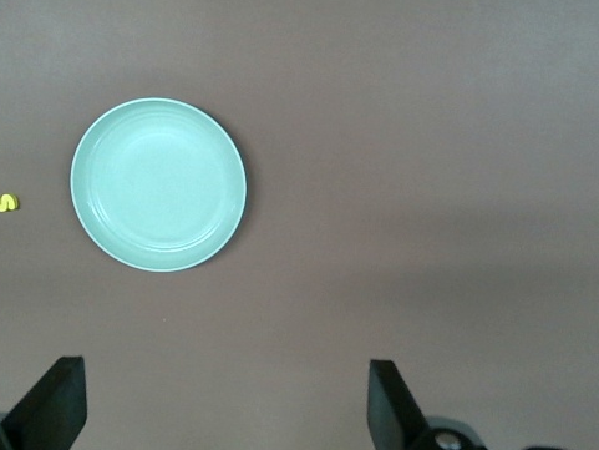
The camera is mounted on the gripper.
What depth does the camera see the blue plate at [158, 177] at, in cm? About 56.3 cm.
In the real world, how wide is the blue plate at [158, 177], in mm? About 198 mm.
